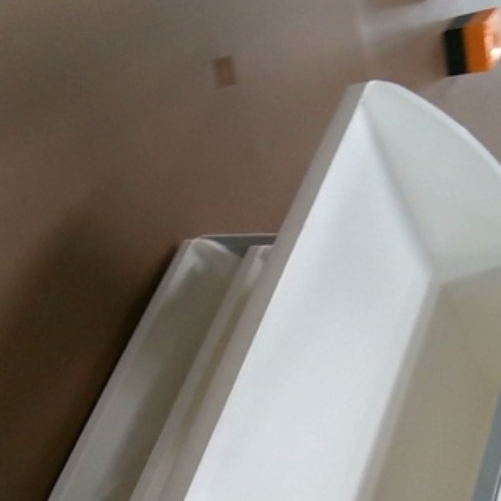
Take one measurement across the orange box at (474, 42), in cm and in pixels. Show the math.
True size ≈ 8.6 cm
Opposite edges: (470, 12), (478, 71)
Apparent size = sqrt((478 - 470)^2 + (71 - 12)^2) = 60 px
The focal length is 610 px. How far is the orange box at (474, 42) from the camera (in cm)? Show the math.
Depth = focal length * true size / apparent size = 610 * 8.6 / 60 = 87.4 cm
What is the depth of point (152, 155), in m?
0.486
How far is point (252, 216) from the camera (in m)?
0.598
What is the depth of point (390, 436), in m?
0.377
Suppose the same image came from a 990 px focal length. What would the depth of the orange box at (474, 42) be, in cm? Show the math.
Depth = focal length * true size / apparent size = 990 * 8.6 / 60 = 141.9 cm
